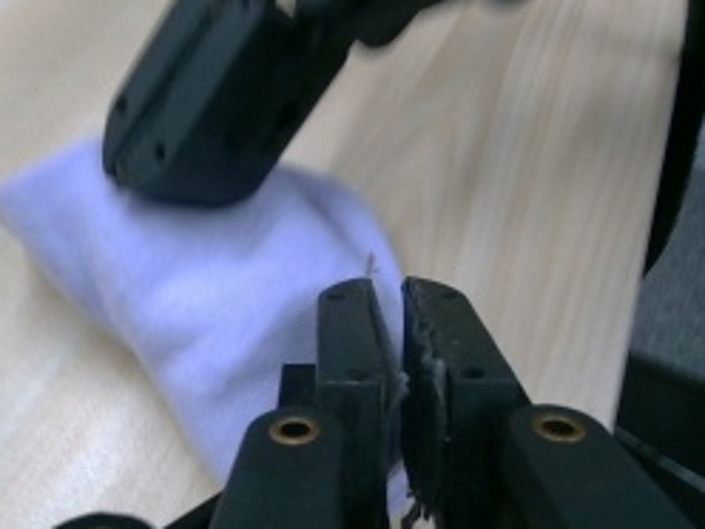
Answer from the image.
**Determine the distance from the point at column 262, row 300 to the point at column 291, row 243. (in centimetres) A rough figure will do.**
1 centimetre.

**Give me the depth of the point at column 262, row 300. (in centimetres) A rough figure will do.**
10 centimetres.

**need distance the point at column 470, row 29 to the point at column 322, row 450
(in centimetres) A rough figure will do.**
18 centimetres.

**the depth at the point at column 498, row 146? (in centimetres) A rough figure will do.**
18 centimetres.

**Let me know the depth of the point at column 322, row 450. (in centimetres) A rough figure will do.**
6 centimetres.

